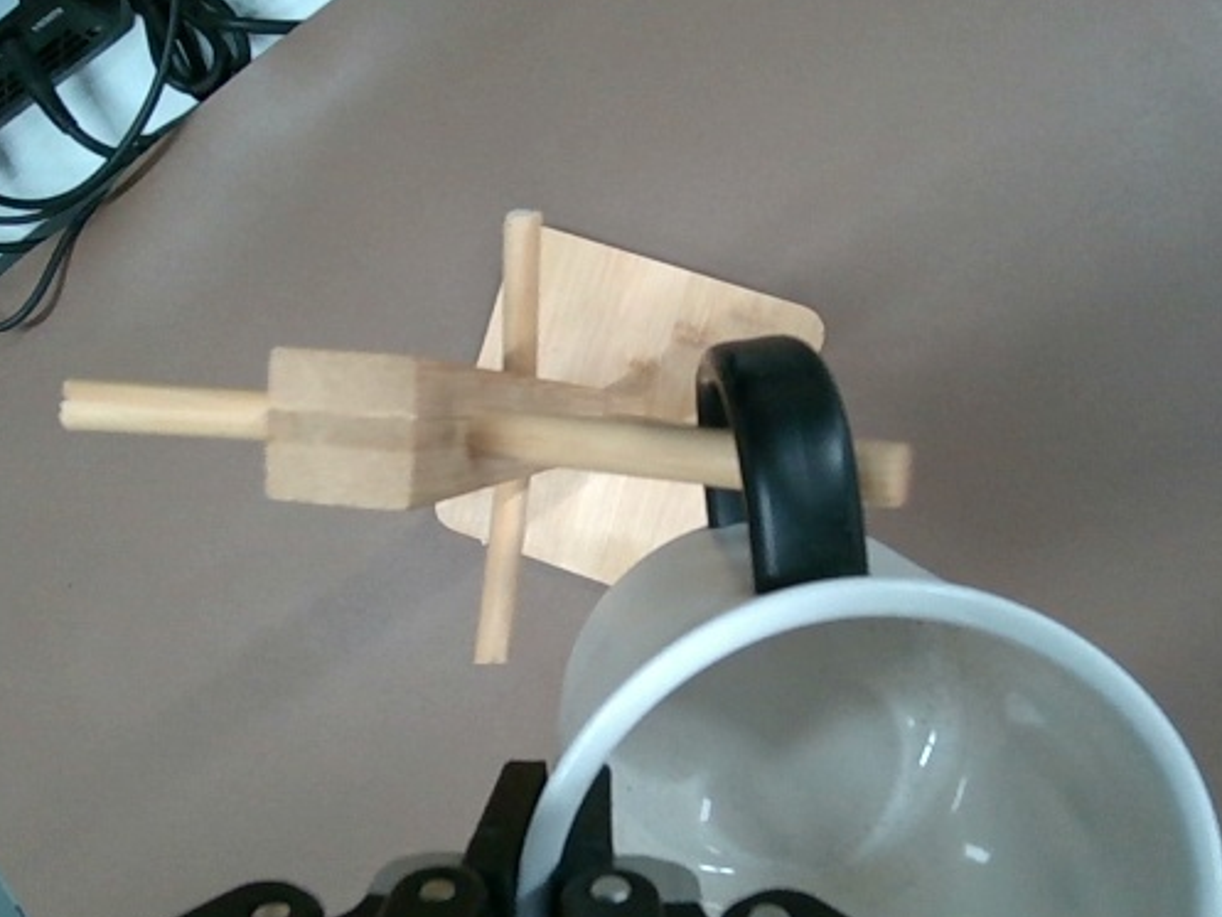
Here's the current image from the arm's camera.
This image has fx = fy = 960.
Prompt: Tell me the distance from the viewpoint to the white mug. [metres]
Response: 0.188 metres.

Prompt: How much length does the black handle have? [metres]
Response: 0.036 metres.

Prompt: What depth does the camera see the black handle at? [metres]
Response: 0.130 metres.

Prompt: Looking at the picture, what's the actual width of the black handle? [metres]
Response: 0.016 metres.

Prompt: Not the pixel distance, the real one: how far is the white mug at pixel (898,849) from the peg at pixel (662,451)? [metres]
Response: 0.095 metres.

